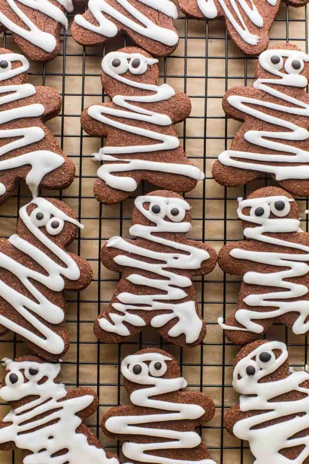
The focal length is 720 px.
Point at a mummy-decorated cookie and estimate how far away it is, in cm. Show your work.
Position in the image: (138, 129)
Endpoints: (127, 49), (146, 179)
Apparent size = sqrt((146 - 127)**2 + (179 - 49)**2) = 131 px
Physical size ~ 7.6 cm
Distance = focal length * physical size / apparent size = 720 * 7.6 / 131 = 41.8 cm
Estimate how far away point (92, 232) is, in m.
0.43
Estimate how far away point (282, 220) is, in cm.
41.0
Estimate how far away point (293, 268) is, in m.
0.41
